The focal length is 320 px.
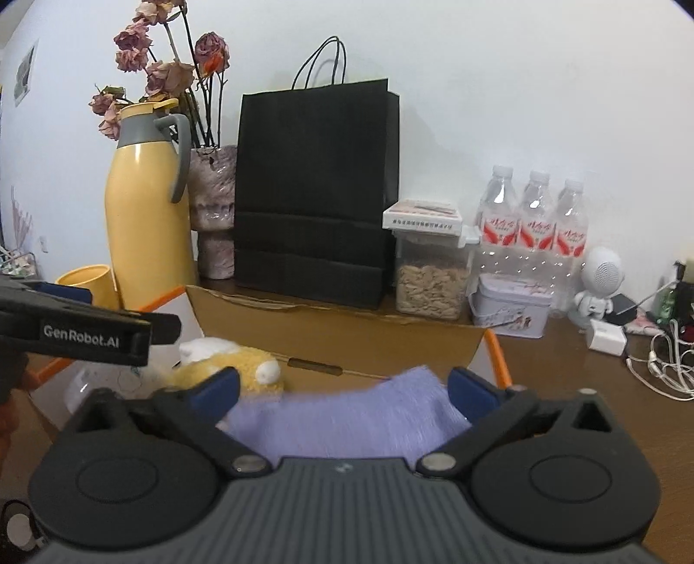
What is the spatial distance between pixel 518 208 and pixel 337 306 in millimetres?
318

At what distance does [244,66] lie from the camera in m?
0.52

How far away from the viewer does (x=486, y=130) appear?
0.44 m

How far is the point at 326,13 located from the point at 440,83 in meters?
0.26

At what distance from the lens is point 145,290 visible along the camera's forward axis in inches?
15.96

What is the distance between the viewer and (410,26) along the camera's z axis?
408 mm

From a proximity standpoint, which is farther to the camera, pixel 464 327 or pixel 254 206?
pixel 254 206

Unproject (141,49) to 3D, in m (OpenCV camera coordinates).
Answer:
(-0.354, -0.414, 0.354)

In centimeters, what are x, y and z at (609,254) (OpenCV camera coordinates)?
(41.5, -5.5, 38.4)

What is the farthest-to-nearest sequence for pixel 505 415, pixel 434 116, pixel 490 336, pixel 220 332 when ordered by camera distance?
1. pixel 434 116
2. pixel 220 332
3. pixel 490 336
4. pixel 505 415

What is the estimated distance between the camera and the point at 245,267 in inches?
20.68

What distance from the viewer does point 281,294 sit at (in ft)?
1.69

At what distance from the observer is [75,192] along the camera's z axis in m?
0.82

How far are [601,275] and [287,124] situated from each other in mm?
536

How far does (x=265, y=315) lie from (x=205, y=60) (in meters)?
0.38

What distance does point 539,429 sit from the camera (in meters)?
0.07

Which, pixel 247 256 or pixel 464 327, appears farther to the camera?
pixel 247 256
